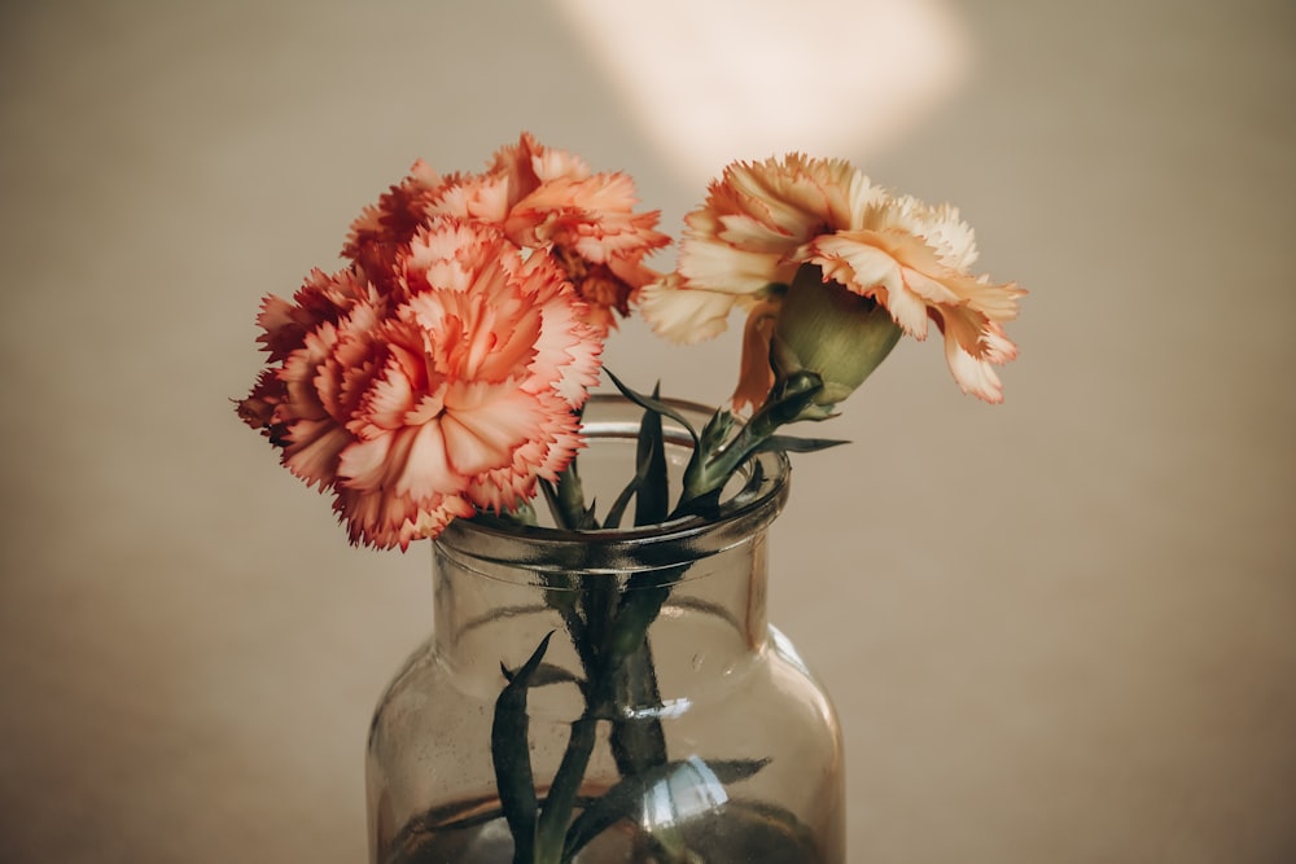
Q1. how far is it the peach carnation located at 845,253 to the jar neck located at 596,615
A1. A straight line from the peach carnation located at 845,253 to the jar neck located at 596,615 would be 86 millimetres long.

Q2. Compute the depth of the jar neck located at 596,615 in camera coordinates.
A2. The depth of the jar neck located at 596,615 is 389 millimetres.

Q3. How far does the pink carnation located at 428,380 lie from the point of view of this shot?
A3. The image puts the pink carnation located at 428,380 at a depth of 340 millimetres.

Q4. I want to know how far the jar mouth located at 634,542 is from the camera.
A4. The image puts the jar mouth located at 634,542 at a depth of 373 millimetres.

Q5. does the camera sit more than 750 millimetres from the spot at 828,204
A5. no

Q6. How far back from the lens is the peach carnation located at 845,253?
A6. The peach carnation located at 845,253 sits 362 millimetres from the camera.

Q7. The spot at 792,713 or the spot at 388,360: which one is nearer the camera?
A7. Comparing the spot at 792,713 with the spot at 388,360, the nearer to the camera is the spot at 388,360.

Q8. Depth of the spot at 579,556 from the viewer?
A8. Along the camera's viewing axis, the spot at 579,556 is 375 millimetres out.

